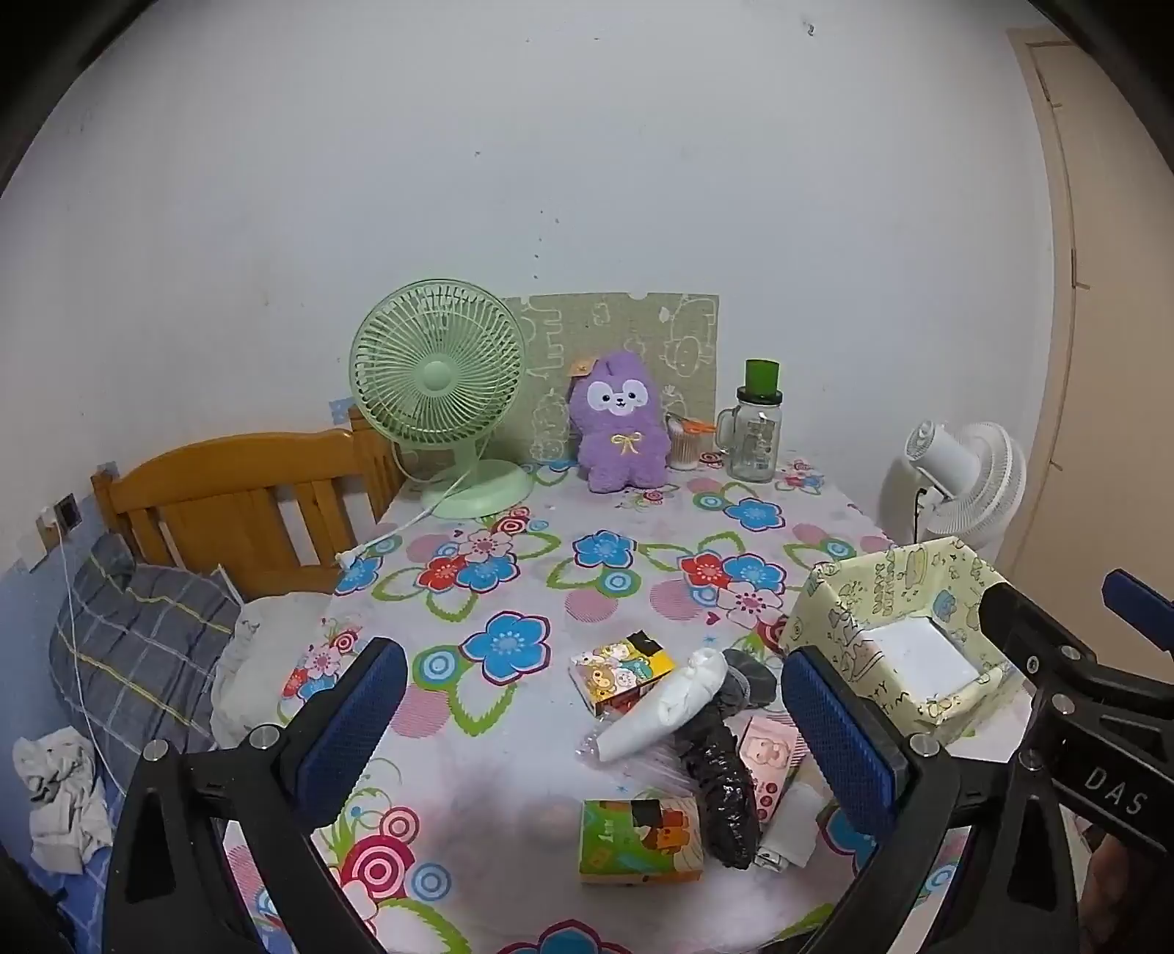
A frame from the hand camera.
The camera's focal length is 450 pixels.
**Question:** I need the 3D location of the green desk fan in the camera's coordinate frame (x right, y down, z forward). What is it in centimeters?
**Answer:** (-17.2, -17.6, 46.7)

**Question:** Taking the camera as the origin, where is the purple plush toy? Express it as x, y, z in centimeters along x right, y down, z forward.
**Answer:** (3.2, -16.2, 65.1)

